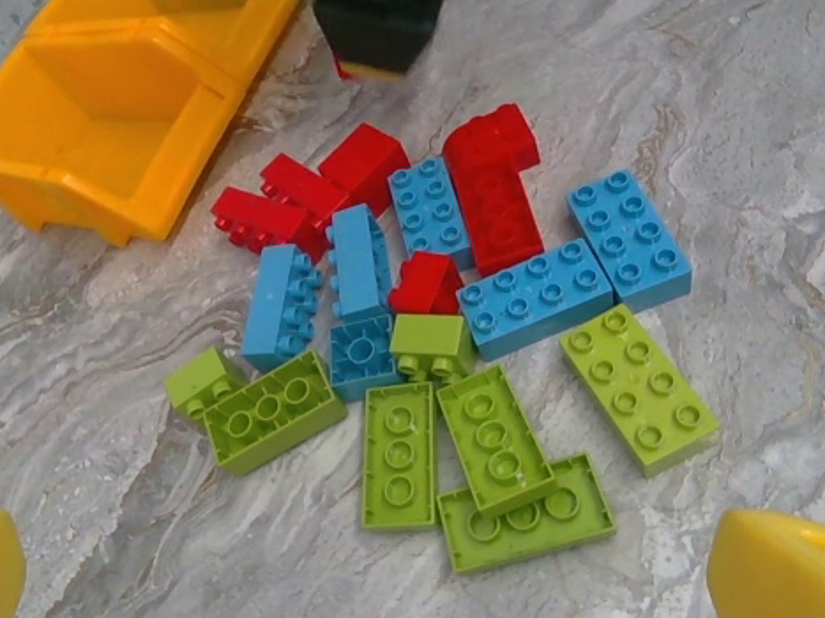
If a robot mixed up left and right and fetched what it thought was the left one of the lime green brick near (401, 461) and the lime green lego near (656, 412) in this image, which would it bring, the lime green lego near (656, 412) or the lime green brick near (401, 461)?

the lime green lego

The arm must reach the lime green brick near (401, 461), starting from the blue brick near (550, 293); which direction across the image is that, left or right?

left

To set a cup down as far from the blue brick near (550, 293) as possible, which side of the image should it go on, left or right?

left

